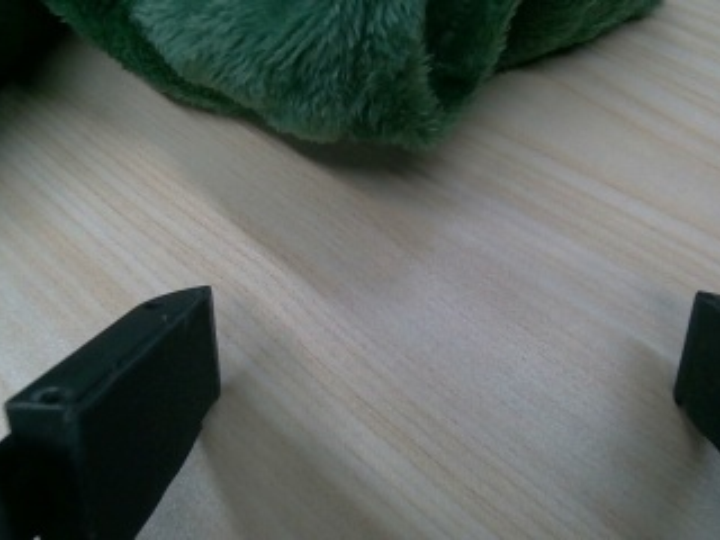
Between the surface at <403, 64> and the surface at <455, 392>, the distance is 62 mm.
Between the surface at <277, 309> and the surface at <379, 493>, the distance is 43 mm.
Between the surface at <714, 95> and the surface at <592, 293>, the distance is 76 mm.
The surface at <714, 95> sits 129 mm from the camera.
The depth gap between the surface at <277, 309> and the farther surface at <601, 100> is 22 mm.
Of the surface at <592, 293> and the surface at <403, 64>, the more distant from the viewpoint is the surface at <592, 293>.
